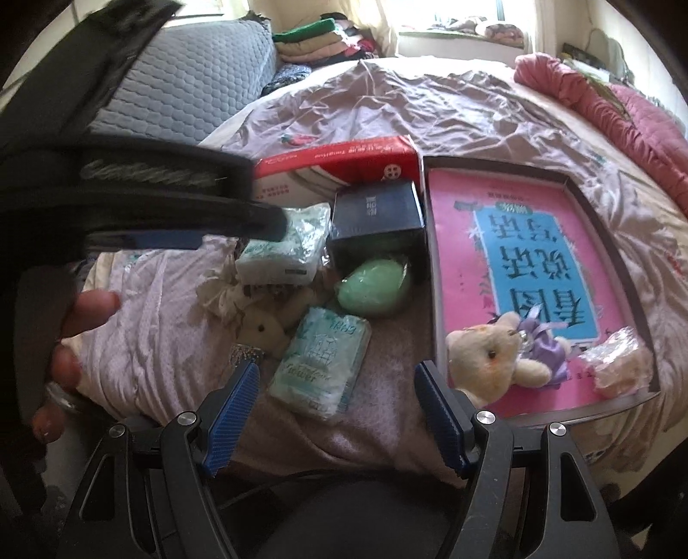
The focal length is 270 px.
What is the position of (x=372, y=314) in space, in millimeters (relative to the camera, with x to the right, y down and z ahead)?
(25, 15, 197)

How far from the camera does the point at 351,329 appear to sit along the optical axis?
0.18m

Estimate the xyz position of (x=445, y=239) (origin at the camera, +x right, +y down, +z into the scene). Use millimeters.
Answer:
(106, -54, 246)

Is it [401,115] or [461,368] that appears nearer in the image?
[461,368]

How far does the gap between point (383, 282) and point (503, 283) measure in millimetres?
116

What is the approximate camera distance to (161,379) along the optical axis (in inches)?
8.46

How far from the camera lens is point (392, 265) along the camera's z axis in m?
0.20

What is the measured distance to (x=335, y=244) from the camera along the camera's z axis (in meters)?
0.21

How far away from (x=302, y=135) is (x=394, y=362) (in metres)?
0.51

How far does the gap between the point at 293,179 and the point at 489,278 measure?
21.1 centimetres

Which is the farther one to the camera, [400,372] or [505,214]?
[505,214]

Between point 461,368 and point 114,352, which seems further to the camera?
point 114,352

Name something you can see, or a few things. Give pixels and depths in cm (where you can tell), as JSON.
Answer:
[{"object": "dark blue box", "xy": [376, 224], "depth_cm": 20.1}, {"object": "plush rabbit", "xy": [494, 357], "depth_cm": 13.9}, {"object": "grey padded headboard", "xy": [185, 81]}, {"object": "tray", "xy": [579, 251]}]

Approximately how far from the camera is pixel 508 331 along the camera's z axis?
5.55 inches

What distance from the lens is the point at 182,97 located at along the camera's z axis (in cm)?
60.6

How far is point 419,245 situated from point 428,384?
13.0 centimetres

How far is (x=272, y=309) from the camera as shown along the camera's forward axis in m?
0.21

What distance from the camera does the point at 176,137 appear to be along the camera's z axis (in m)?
0.62
